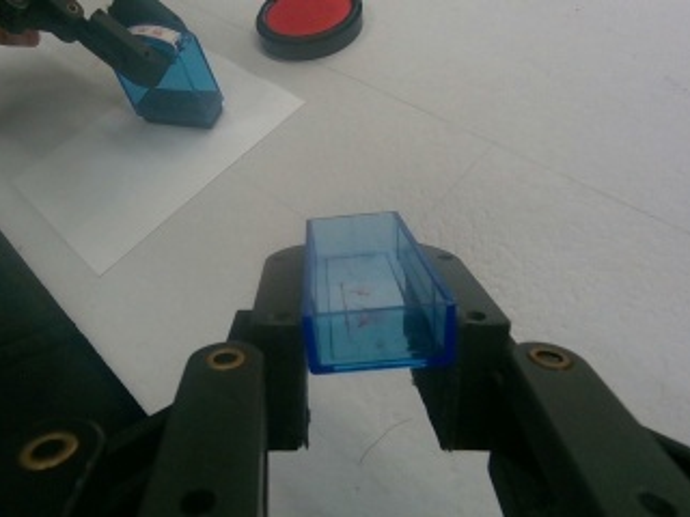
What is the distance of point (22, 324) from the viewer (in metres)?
0.21

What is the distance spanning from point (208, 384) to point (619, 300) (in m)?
0.18

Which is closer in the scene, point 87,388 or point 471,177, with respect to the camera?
point 87,388

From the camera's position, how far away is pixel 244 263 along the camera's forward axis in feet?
0.71

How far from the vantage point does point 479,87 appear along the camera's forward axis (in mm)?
260

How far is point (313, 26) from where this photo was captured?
287 mm

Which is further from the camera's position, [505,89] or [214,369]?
[505,89]

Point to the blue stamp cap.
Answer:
(374, 294)

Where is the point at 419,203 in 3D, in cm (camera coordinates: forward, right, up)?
(22.3, 3.5, 2.6)

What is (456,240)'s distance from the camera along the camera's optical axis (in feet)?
0.69

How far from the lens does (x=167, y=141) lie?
267 mm

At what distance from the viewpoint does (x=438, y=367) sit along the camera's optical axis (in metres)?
0.08

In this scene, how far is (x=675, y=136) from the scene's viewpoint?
0.23 meters

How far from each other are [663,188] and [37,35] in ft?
1.07

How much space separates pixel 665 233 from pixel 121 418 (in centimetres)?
23.8

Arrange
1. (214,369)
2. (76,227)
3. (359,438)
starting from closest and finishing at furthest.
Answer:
(214,369), (359,438), (76,227)

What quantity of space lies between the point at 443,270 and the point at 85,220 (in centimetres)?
21.7

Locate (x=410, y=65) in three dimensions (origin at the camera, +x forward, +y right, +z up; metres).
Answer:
(0.276, 0.038, 0.113)
